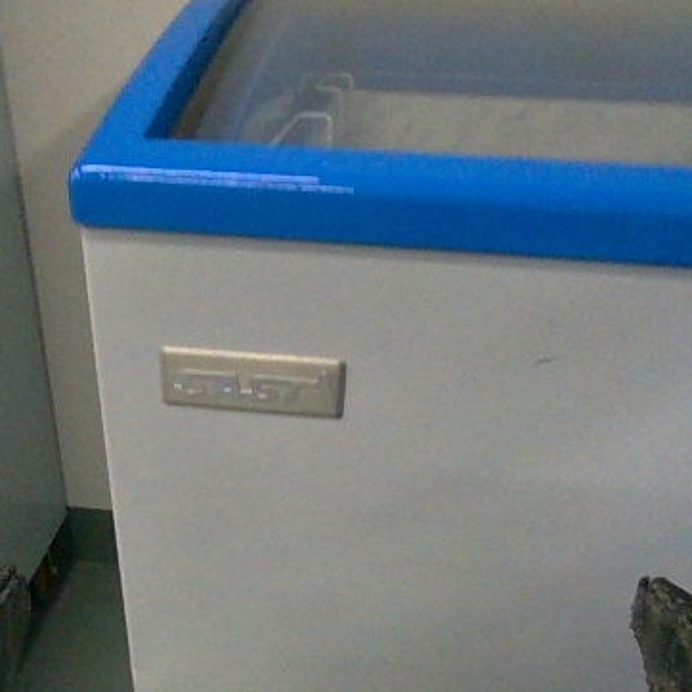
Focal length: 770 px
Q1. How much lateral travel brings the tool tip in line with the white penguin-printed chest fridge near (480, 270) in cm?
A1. Best guess: 6.6 cm right.

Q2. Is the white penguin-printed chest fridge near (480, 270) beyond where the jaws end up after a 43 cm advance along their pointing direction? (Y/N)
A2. N

